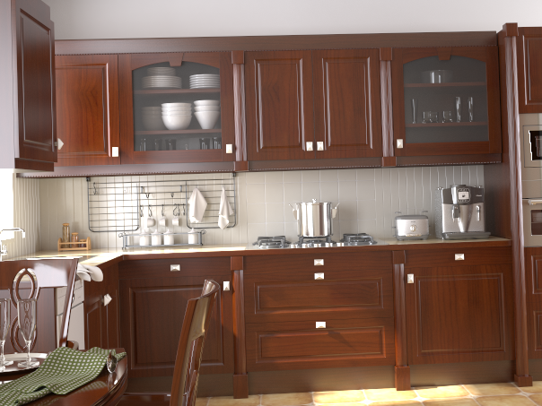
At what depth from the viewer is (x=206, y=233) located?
5.03 metres

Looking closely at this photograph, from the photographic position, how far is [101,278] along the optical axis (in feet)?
11.8

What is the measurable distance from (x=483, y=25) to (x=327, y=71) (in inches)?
46.8

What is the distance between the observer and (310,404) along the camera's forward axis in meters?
4.22

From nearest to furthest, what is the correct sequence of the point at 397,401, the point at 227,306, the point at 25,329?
the point at 25,329 < the point at 397,401 < the point at 227,306

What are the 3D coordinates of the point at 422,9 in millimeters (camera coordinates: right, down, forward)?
(969, -1244, 4991)

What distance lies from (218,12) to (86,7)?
82 centimetres

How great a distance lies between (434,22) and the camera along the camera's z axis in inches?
196

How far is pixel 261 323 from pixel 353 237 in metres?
0.71

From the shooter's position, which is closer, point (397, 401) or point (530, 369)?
point (397, 401)

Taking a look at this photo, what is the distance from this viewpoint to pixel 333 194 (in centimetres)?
502

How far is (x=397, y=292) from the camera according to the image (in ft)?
14.5

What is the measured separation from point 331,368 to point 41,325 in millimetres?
1829

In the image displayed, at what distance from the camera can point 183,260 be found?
14.6ft

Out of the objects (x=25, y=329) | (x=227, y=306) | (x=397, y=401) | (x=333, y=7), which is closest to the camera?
(x=25, y=329)

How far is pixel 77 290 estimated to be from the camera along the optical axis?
11.6 feet

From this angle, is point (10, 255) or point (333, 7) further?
point (333, 7)

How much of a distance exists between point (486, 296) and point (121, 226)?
225cm

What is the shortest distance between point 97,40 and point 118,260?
1276 mm

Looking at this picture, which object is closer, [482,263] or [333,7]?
[482,263]

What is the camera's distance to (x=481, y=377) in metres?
4.47

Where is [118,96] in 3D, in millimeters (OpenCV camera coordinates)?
(-865, -608, 4559)

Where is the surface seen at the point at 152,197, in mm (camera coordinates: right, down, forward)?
(-738, -36, 5024)
